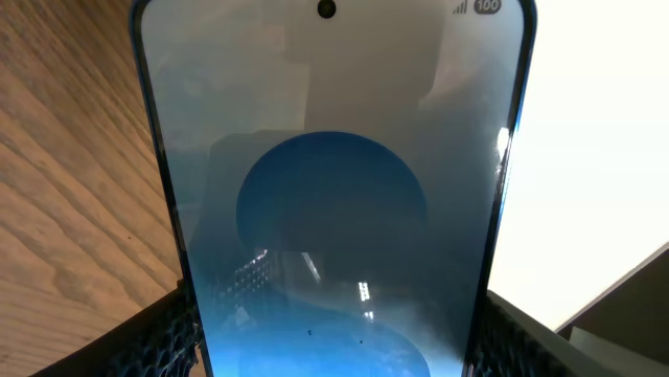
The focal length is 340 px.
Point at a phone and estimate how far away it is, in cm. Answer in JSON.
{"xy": [332, 105], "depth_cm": 7.1}
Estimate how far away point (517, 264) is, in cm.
61.0
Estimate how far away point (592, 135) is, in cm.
33.8
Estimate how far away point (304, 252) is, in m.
0.084
